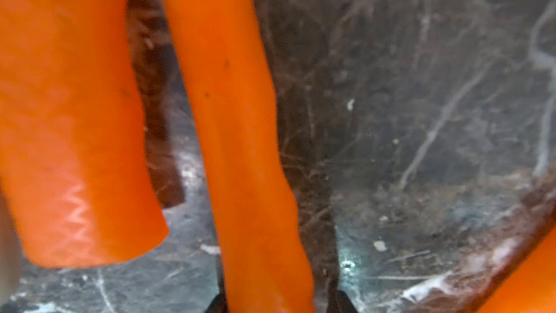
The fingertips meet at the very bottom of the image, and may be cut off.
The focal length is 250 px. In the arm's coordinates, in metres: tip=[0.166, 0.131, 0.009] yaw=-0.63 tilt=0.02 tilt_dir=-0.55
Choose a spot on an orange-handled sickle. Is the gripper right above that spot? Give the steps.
Orange-handled sickle: at (542, 303)
Where the gripper would land: (282, 305)
Gap right in the picture ≈ 0.080 m
Gap up in the picture ≈ 0.016 m
Picture right, in the arm's axes = (cos(yaw), sin(yaw)) = (cos(-0.63), sin(-0.63)) = (0.808, -0.589)
Picture up, in the arm's axes = (-sin(yaw), cos(yaw)) = (0.589, 0.808)
Move = gap right * picture right + gap up * picture up = 0.080 * (0.808, -0.589) + 0.016 * (0.589, 0.808) = (0.074, -0.034) m
New position = tip + move = (0.166, 0.131) + (0.074, -0.034) = (0.240, 0.097) m
Distance to move = sqrt(0.074^2 + (-0.034)^2) = 0.081 m
Lined up (within 0.02 m)? 0.081 >= 0.02, so no
